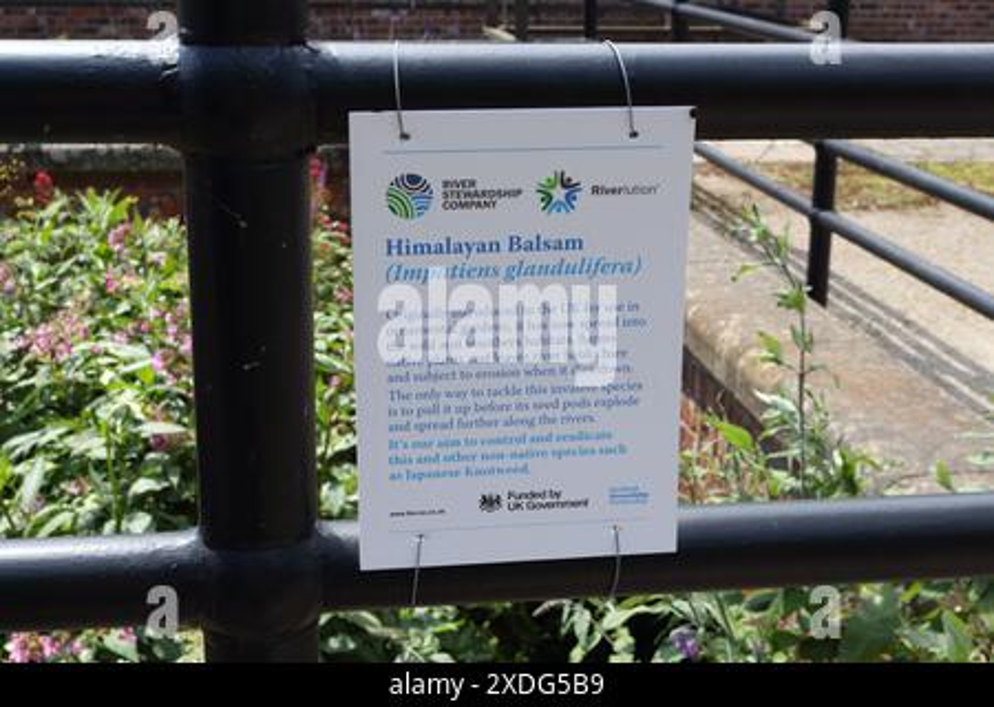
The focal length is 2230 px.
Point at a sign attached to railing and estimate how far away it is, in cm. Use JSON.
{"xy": [517, 330], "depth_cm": 146.0}
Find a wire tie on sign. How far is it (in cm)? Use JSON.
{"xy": [628, 89], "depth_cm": 144.8}
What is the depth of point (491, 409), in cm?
147.1
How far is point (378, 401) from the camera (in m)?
1.46
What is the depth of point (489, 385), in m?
1.47
